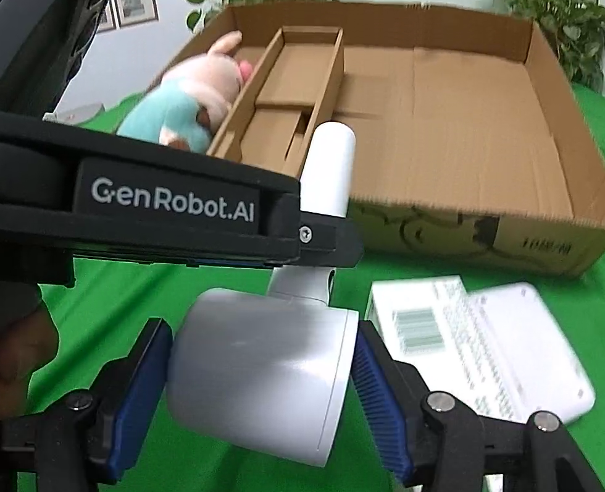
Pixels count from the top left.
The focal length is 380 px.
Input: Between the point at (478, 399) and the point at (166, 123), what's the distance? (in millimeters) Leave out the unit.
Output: 294
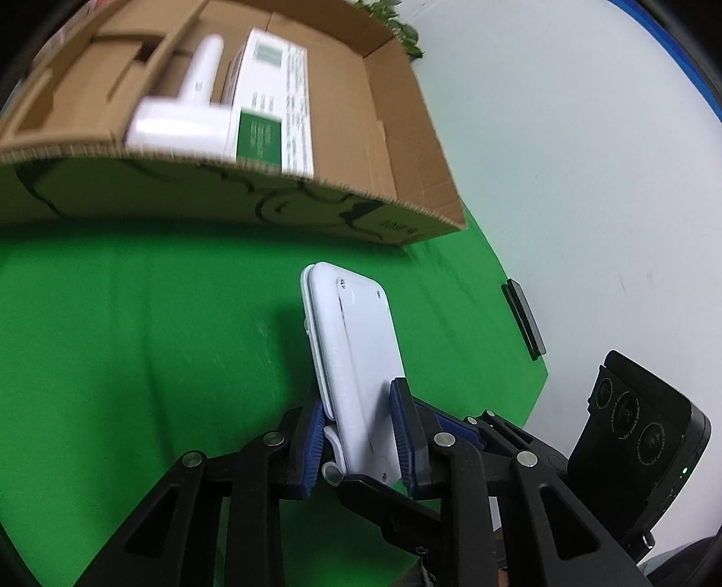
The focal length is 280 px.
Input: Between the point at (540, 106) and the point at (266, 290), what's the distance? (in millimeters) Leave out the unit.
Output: 749
